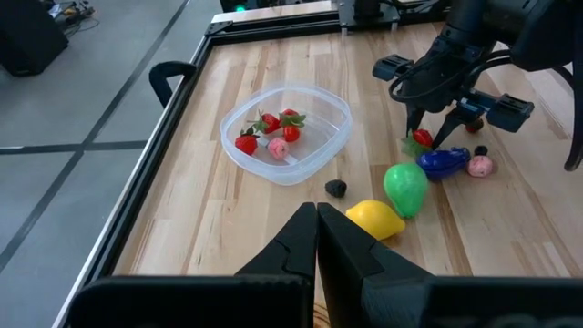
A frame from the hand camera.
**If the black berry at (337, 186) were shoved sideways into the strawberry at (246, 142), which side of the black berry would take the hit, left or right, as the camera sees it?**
Left.

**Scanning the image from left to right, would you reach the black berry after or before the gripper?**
After.

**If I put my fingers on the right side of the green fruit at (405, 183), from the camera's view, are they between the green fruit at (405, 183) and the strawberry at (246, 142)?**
No.

